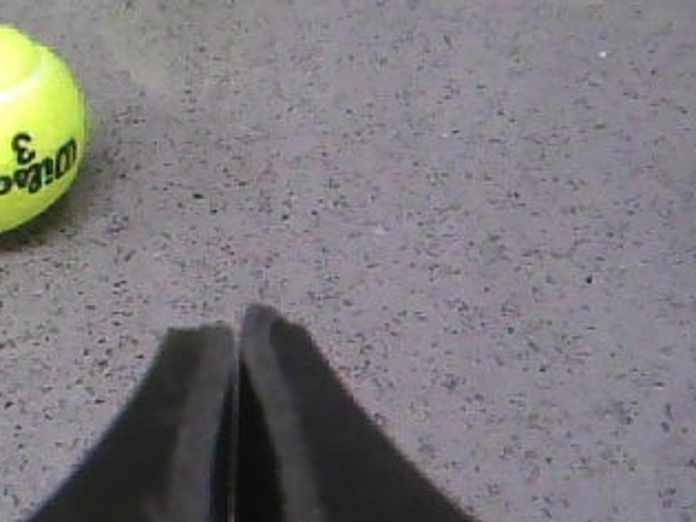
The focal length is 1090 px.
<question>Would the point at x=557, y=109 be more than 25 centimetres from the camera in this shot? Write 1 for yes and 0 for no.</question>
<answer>1</answer>
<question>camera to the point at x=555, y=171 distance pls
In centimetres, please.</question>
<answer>The camera is 41 centimetres from the point at x=555, y=171.</answer>
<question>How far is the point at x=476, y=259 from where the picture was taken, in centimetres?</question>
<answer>It's 38 centimetres away.</answer>
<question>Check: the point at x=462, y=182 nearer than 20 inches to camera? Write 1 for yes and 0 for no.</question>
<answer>1</answer>
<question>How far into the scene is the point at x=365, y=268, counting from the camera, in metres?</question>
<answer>Looks like 0.37 metres.</answer>
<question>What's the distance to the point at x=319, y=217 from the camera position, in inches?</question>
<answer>Its depth is about 15 inches.</answer>
